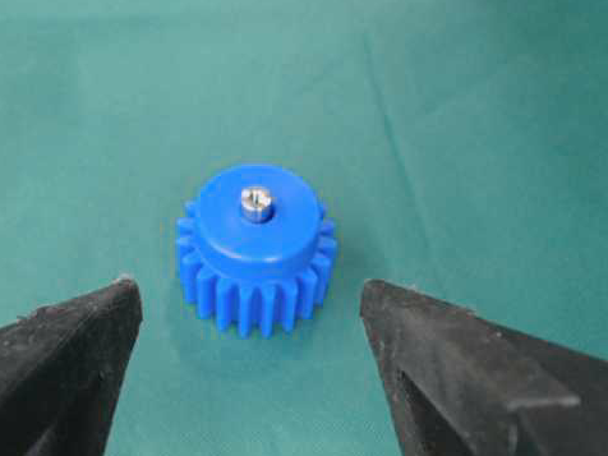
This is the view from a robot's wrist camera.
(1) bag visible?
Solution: no
(2) How far from the camera would you say the small gear is (cm)?
Solution: 31.1 cm
